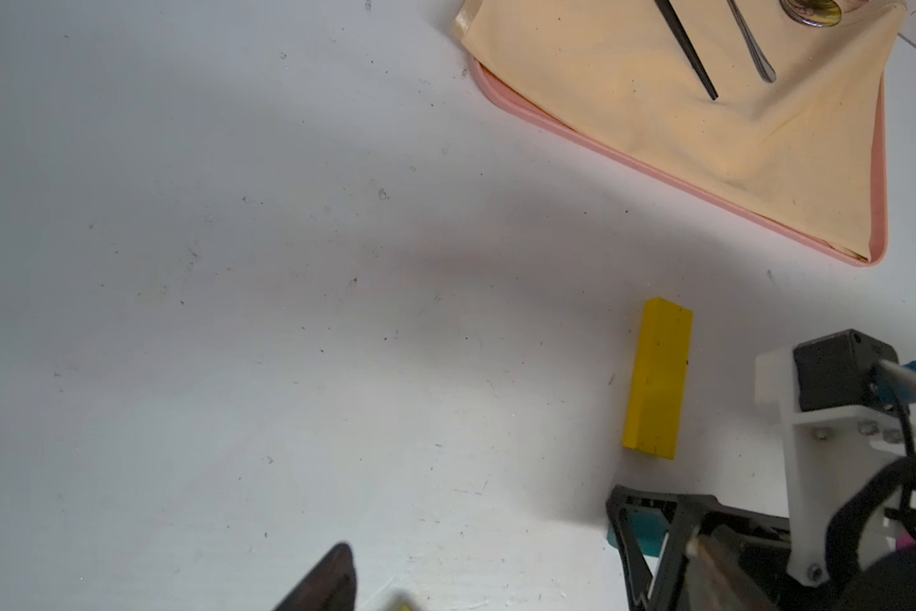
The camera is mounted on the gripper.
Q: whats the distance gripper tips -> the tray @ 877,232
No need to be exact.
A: Around 430 mm, I'd say.
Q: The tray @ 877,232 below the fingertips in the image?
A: No.
